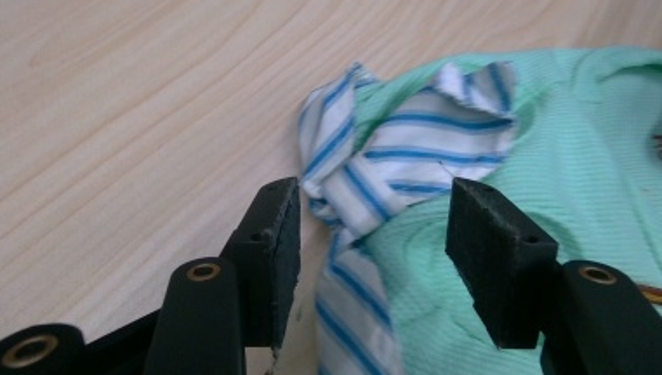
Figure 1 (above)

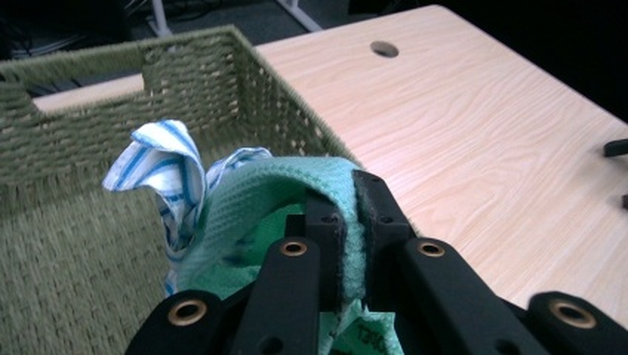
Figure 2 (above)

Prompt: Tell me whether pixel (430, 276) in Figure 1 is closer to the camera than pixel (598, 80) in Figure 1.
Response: yes

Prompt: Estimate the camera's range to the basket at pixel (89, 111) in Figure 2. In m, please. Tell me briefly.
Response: It's roughly 0.278m from the lens.

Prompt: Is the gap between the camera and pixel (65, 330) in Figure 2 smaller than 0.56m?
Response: yes

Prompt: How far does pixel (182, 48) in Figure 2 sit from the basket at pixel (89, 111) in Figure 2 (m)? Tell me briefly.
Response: ~0.098m

